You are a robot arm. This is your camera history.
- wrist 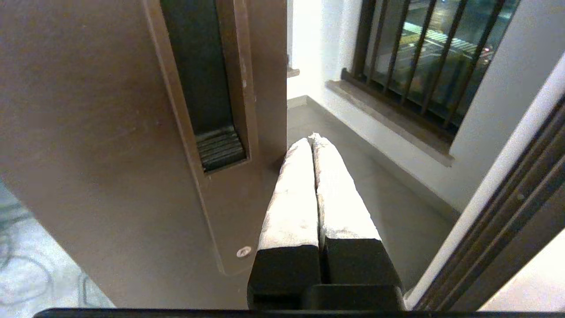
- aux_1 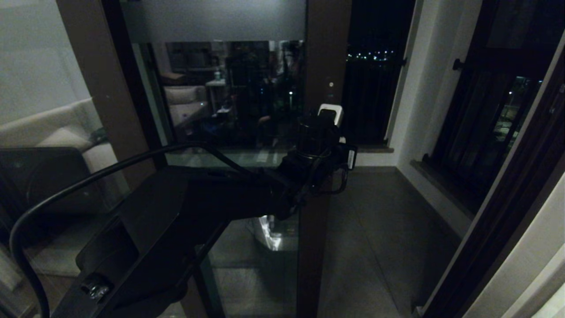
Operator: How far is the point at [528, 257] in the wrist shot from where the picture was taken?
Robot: Measured from the camera, the point at [528, 257] in the wrist shot is 63.2 cm away.
